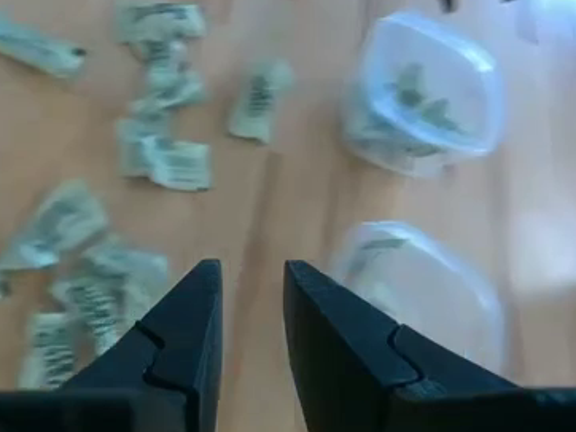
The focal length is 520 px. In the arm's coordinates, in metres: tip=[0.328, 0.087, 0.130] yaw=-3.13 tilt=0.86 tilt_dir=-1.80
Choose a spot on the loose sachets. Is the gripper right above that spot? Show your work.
Loose sachets: pixel (67, 235)
Spot straight below the gripper: (156, 380)
Offset right in the picture ≈ -0.045 m
Offset up in the picture ≈ 0.061 m
Picture right, in the arm's axes = (cos(yaw), sin(yaw)) = (cos(-3.13), sin(-3.13)) = (-1.000, -0.012)
Picture up, in the arm's axes = (-sin(yaw), cos(yaw)) = (0.012, -1.000)
Move = offset right × picture right + offset up × picture up = -0.045 × (-1.000, -0.012) + 0.061 × (0.012, -1.000) = (0.046, -0.060) m
Goal = tip + move = (0.328, 0.087) + (0.046, -0.060) = (0.374, 0.027) m
Length of the move = √(0.046² + (-0.060)²) = 0.076 m
Lined up (within 0.02 m)? 0.076 ≥ 0.02, so no
